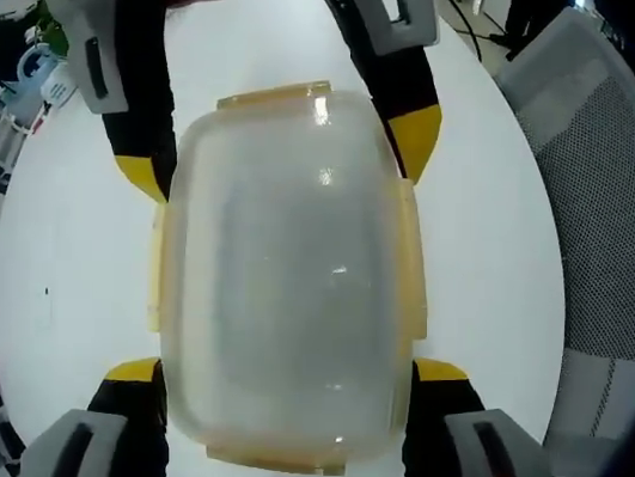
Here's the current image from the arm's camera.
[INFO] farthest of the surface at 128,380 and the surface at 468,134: surface at 468,134
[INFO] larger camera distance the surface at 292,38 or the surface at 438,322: surface at 292,38
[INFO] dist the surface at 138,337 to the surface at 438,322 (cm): 23.9
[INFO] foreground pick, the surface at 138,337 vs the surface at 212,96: surface at 138,337
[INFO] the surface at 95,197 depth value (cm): 21.7
